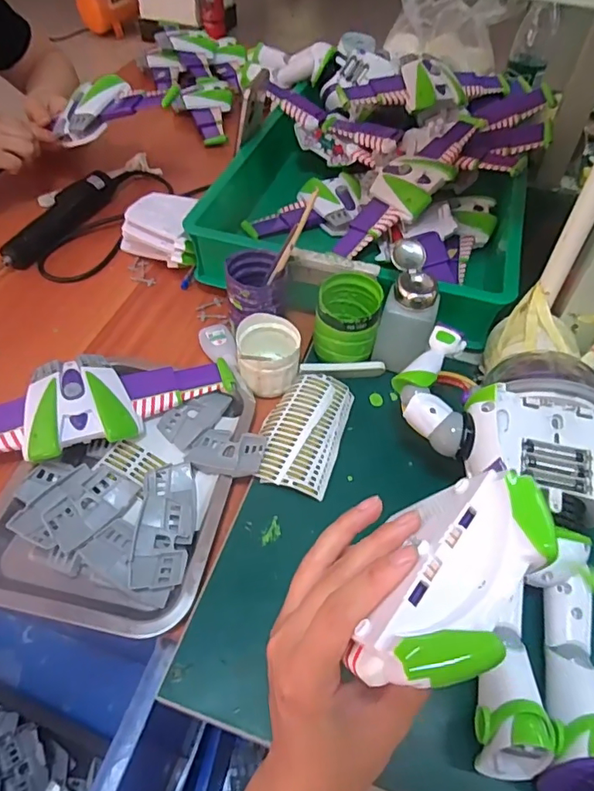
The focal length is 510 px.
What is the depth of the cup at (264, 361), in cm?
52.3
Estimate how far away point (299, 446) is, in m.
0.466
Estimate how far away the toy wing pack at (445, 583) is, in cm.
20.8
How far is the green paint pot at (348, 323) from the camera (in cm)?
52.2
